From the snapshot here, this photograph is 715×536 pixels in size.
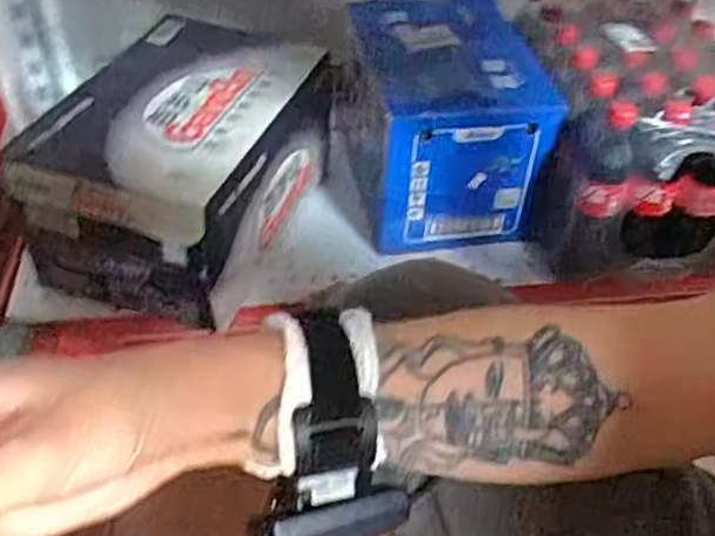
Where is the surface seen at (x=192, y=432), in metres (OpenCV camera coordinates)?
(-0.064, 0.064, 0.298)

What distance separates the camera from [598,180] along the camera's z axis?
2.577 ft

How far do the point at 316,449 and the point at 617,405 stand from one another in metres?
0.15

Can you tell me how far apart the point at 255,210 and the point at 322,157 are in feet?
0.71

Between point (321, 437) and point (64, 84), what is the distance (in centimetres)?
90.0

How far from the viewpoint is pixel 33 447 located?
24.3 cm

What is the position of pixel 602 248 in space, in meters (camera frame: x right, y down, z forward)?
(0.291, -0.023, 0.861)

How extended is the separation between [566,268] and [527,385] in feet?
1.89

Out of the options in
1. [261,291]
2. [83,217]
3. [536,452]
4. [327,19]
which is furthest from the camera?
[327,19]

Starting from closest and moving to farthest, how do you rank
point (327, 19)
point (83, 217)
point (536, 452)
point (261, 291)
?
point (536, 452) → point (83, 217) → point (261, 291) → point (327, 19)

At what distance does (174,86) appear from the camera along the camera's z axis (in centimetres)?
83.3

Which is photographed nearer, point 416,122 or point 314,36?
point 416,122

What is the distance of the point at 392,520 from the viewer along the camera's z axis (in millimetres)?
350

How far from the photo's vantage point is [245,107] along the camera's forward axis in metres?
0.82

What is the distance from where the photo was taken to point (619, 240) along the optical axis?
2.786ft

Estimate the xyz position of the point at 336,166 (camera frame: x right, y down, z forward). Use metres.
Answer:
(-0.029, -0.140, 1.016)

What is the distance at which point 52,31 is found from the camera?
993 mm

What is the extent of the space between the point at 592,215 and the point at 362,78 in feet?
1.20

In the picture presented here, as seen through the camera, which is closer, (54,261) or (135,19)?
(54,261)

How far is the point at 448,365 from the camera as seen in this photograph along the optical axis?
0.34m

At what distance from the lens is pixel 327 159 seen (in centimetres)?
102.8

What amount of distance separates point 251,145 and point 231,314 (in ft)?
0.60

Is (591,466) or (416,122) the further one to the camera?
(416,122)
